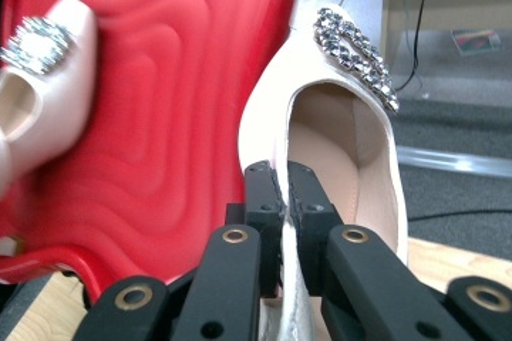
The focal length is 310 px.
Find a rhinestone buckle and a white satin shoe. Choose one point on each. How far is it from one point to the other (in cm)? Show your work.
Rhinestone buckle: at (34, 53), depth ≈ 21.5 cm
White satin shoe: at (57, 37), depth ≈ 21.5 cm
Difference across the image ≈ 2.0 cm
Depth difference = 21.5 - 21.5 = 0.0 cm
Total distance = √(difference across the image² + depth difference²) = √(2.0² + 0.0²) = 2.0 cm
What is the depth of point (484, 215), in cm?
107.0
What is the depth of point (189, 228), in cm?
20.3
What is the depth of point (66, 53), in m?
0.213
